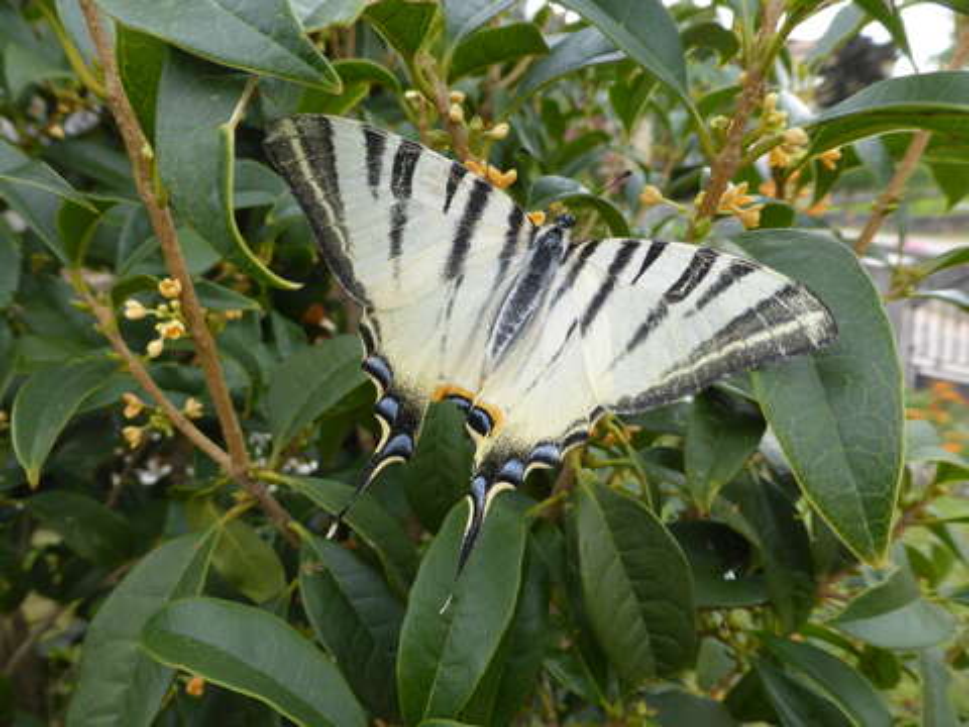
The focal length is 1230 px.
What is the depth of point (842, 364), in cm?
13.0
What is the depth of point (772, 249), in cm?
13.7
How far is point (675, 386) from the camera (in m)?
0.145
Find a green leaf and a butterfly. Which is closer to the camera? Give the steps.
Green leaf: pixel (838, 392), depth ≈ 12.9 cm
Butterfly: pixel (519, 305), depth ≈ 16.5 cm
Depths: 12.9 < 16.5
Answer: green leaf
